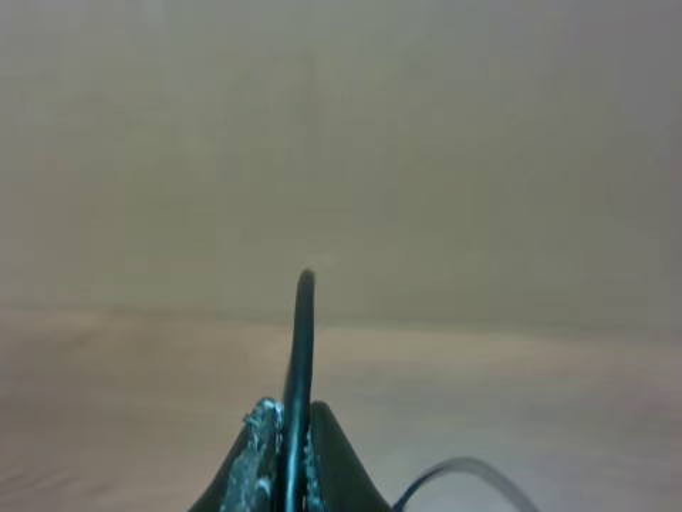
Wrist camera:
### Find the depth of the spot at pixel <570, 252>. Report lengths in centimeters. Roughly is fine.
About 51 cm

### Check whether the distance from the camera to the spot at pixel <71, 279> is below 50 cm.
No

### How far back is the spot at pixel <465, 431> relative to the spot at pixel <334, 56>, as seen by the camera (centimeters)? Roughly is fine.
About 8 cm

### What's the range from the camera to the spot at pixel <529, 208> (centimeters)? Roughly is fine.
About 49 cm

### Can you estimate how far the spot at pixel <574, 444> is from the spot at pixel <570, 252> (centimeters)? Roughly is fine.
About 19 cm

### What's the z-distance of the spot at pixel <115, 33> from the camera (centimeters)? Roughly is fine.
About 43 cm

### If you measured straight from the spot at pixel <465, 431> to the spot at pixel <71, 279> with a ruler, what would you get (centimeters)? Roughly is fine.
About 58 cm

